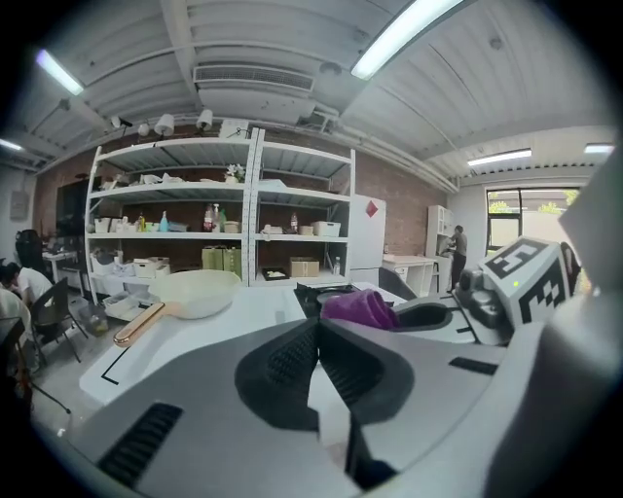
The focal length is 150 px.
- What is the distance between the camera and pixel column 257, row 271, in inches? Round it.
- Maybe 61 in.
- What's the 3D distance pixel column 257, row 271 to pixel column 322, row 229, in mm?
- It's about 843 mm.
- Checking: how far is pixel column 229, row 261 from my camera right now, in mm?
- Somewhere near 1164 mm.
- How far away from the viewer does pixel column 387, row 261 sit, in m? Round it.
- It's 2.09 m away.
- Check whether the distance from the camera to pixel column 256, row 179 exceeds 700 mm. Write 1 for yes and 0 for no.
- 1
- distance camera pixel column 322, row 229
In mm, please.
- It's about 1461 mm away.
